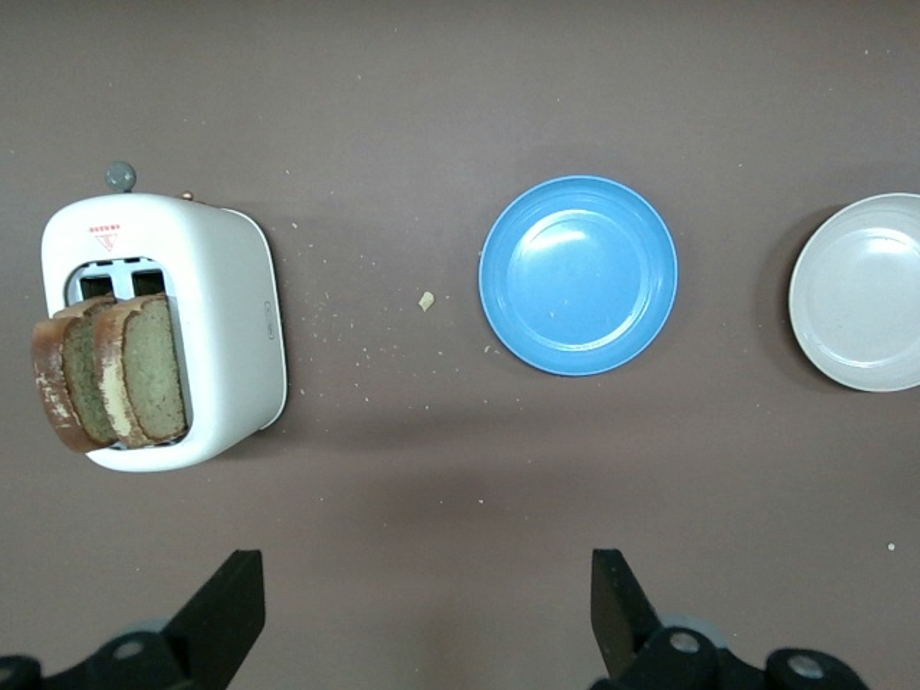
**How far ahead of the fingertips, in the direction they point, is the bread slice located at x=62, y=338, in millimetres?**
approximately 214 millimetres

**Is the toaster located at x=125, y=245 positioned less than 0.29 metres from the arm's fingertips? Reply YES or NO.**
NO

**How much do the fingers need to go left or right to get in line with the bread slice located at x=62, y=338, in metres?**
0.262 metres left

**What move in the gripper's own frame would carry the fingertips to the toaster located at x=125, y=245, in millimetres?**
251 millimetres left, 120 millimetres up and 272 millimetres forward

